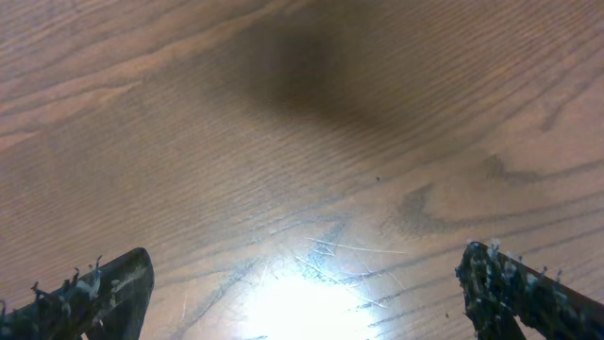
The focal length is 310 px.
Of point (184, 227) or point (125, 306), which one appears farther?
point (184, 227)

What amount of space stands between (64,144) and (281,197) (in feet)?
0.652

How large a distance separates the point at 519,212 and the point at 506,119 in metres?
0.076

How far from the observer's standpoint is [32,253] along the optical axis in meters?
0.267

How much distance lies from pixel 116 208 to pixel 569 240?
374 mm

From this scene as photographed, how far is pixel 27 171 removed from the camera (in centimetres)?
27.0

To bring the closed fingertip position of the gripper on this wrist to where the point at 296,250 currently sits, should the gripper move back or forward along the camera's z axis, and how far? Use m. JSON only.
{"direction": "forward", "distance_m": 0.159}

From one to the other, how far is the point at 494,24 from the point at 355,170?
0.545ft

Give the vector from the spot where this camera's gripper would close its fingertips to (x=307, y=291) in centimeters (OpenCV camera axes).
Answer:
(0.7, 6.6, 15.7)

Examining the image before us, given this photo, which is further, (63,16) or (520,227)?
(63,16)

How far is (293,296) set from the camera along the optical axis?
0.828 ft

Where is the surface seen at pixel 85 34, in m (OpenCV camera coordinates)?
(-0.191, -0.120, 0.270)

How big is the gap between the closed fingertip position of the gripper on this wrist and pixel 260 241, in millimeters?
166

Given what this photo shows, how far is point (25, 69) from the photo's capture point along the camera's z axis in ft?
0.894

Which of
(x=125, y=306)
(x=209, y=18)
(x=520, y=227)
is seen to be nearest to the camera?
(x=125, y=306)

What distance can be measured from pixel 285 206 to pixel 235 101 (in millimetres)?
98

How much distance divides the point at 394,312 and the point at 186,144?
222 mm

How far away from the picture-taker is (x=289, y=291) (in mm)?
253

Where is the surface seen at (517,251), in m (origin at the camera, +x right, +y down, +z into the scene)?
(0.175, 0.066, 0.243)

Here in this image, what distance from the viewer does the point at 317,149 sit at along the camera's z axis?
0.255m

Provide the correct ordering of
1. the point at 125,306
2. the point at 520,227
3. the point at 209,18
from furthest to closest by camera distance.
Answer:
the point at 209,18, the point at 520,227, the point at 125,306

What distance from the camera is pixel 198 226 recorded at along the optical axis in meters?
0.259

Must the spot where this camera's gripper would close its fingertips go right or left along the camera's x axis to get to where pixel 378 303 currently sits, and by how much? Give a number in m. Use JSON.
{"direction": "right", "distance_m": 0.065}

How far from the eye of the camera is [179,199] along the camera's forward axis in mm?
261

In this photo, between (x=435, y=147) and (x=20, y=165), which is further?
(x=20, y=165)

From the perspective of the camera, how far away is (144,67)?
266mm

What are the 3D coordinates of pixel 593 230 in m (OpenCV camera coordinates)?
(0.232, 0.049, 0.240)
